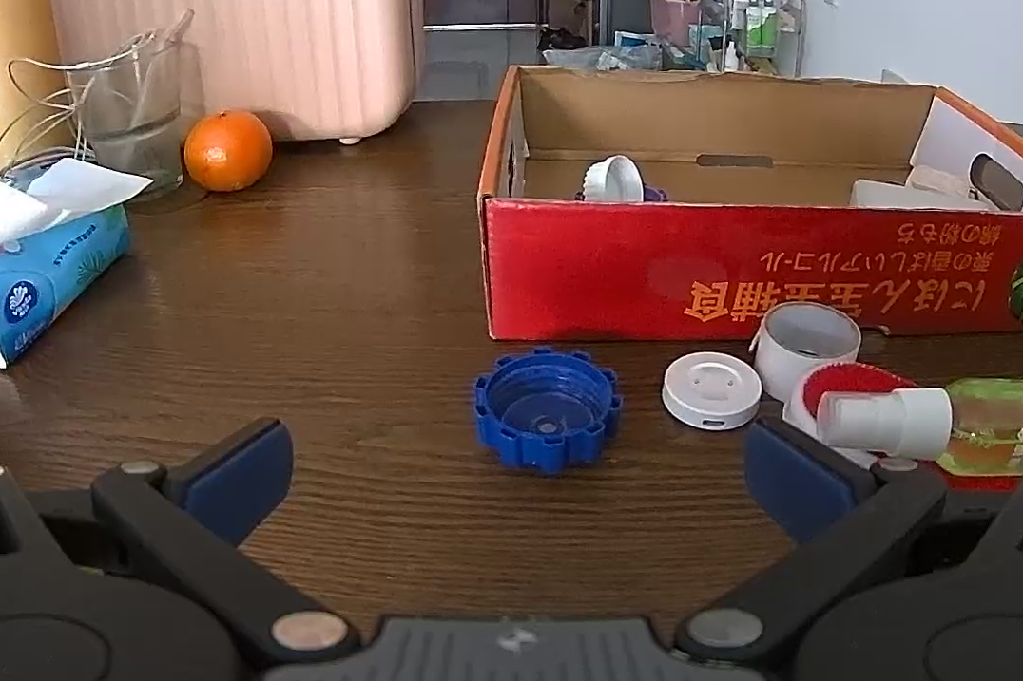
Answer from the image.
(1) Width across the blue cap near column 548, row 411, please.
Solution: 53 mm
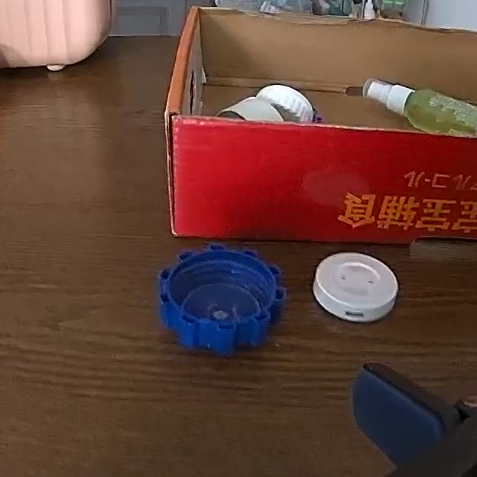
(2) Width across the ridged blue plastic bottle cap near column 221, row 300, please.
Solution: 53 mm
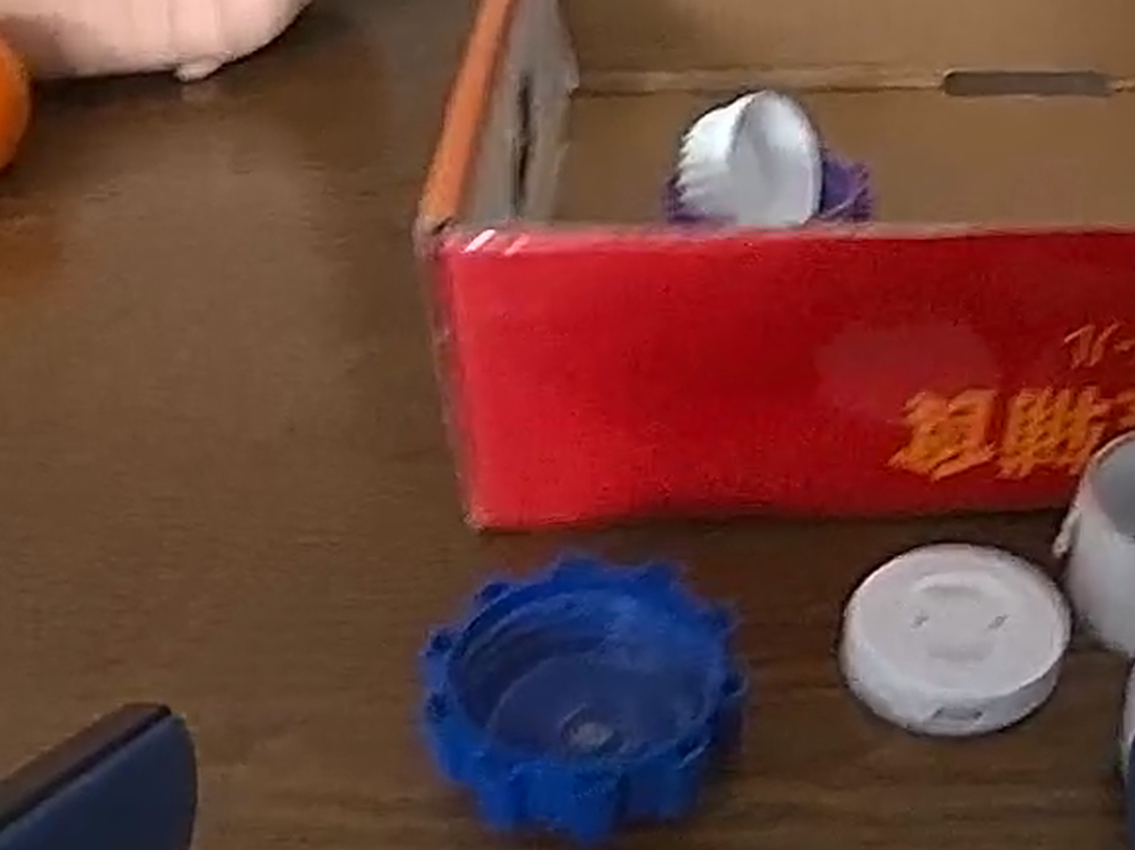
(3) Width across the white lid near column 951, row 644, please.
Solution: 42 mm
